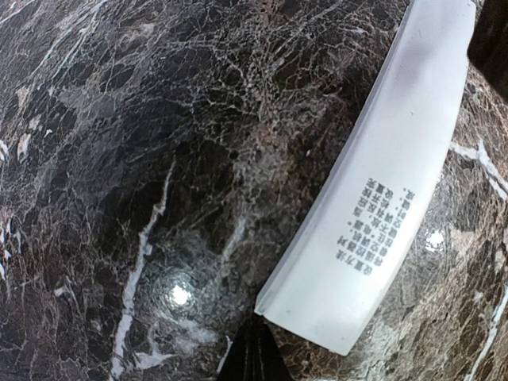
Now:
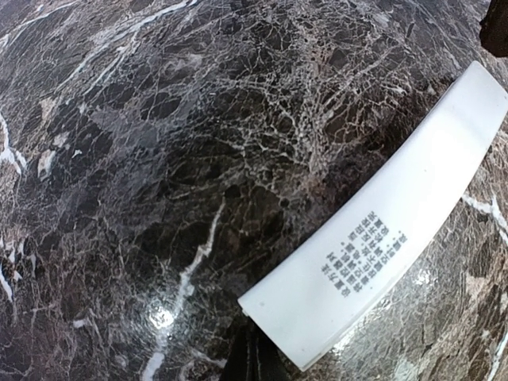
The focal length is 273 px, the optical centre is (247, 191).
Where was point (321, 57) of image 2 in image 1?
[272, 7]
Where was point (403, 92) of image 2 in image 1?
[364, 33]
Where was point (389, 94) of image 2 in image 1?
[347, 35]
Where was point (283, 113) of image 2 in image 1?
[231, 66]
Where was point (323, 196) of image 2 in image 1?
[274, 145]
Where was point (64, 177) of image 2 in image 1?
[39, 156]
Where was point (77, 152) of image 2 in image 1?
[48, 131]
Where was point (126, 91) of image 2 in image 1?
[87, 68]
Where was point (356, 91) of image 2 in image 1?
[310, 36]
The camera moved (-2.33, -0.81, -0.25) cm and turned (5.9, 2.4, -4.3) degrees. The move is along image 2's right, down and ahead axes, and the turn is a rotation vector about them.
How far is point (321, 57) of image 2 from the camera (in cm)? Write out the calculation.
In image 1: (272, 7)
Lens distortion: too large to triangulate
Depth ≈ 11.8 cm
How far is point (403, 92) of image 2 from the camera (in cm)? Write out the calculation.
In image 1: (364, 33)
Lens distortion: too large to triangulate
Depth ≈ 11.3 cm
